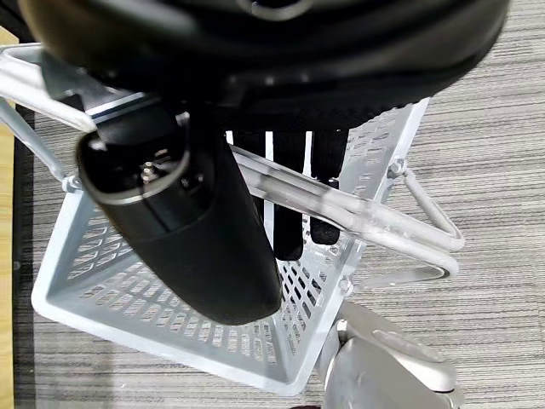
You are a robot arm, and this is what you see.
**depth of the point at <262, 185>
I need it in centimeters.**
about 9.9 cm

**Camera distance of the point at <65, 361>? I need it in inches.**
about 24.1 in

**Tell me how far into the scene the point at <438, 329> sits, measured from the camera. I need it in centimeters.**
about 52.5 cm

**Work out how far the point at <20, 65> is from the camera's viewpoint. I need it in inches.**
about 3.6 in

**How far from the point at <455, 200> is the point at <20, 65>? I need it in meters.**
about 0.670 m

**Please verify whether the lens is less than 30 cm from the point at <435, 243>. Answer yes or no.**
yes

